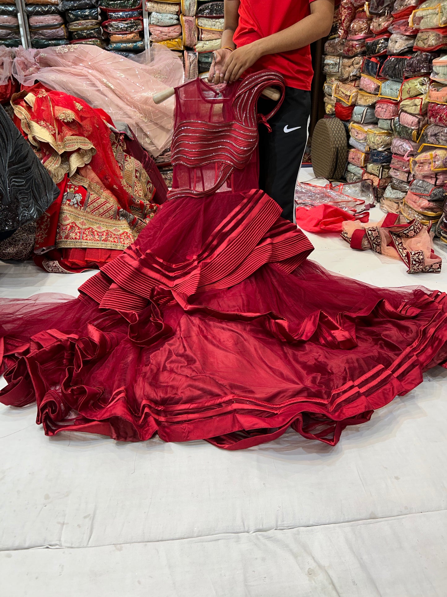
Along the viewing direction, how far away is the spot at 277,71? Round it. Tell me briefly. The spot at 277,71 sits 2.0 meters from the camera.
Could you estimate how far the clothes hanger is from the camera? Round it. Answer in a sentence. The camera sees the clothes hanger at a depth of 2.1 meters.
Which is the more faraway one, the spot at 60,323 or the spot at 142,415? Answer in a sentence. Of the spot at 60,323 and the spot at 142,415, the one farther from the camera is the spot at 60,323.
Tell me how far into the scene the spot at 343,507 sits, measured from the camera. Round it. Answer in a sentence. In this image, the depth of the spot at 343,507 is roughly 1.5 meters.
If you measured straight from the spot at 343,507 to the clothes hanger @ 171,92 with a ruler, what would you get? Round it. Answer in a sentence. The real-world distance between the spot at 343,507 and the clothes hanger @ 171,92 is approximately 1.3 meters.
